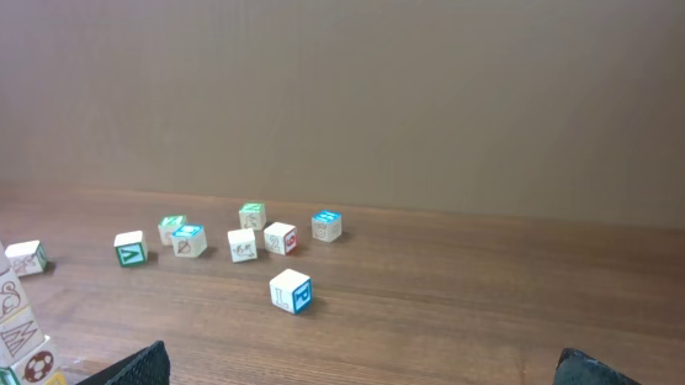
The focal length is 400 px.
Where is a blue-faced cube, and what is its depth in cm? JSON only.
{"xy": [290, 284], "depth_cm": 39.9}
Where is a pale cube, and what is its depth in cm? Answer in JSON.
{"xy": [282, 232], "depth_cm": 50.3}
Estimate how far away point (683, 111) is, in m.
0.51
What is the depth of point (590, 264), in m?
0.49
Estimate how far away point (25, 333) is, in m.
0.27
